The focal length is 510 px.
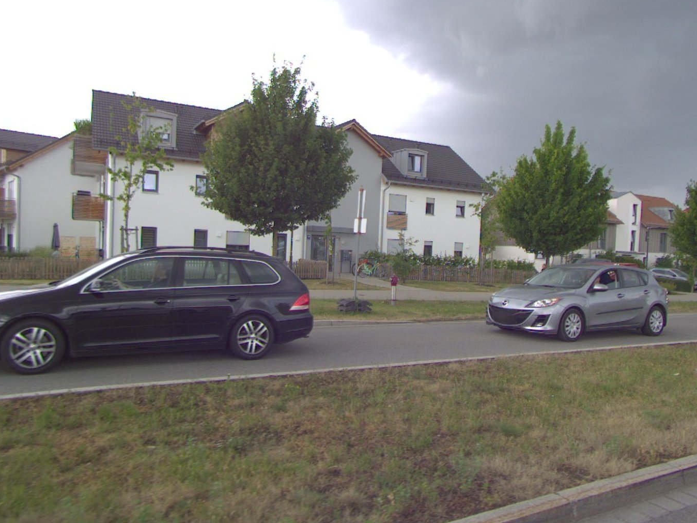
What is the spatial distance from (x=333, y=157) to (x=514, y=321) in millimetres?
7273

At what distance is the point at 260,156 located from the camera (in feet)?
44.6

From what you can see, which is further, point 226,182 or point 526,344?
point 226,182

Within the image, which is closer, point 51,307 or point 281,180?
point 51,307

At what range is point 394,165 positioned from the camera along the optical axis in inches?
1360

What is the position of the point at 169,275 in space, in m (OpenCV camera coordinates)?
(-2.40, 0.18, 6.73)

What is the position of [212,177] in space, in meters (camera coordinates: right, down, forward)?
(-4.08, -2.42, 15.13)

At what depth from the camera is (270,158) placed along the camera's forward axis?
13139 millimetres

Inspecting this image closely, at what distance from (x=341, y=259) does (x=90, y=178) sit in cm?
1987

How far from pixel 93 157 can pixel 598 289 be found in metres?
25.9

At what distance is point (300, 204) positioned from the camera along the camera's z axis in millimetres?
14292

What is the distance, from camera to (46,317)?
570cm

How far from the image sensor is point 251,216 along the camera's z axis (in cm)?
1447

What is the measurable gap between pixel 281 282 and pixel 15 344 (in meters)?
3.30

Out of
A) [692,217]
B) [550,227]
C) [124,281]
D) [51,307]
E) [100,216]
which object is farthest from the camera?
[100,216]

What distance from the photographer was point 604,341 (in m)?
9.37

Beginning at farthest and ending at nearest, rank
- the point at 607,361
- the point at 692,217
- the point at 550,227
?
the point at 692,217, the point at 550,227, the point at 607,361

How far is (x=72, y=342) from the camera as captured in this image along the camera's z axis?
588 cm

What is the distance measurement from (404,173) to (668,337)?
25.7 m

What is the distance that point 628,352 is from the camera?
7831 mm

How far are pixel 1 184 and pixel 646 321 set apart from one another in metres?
42.2

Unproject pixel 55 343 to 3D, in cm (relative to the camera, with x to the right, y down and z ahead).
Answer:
(-335, 90, 573)

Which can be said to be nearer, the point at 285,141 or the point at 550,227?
the point at 285,141
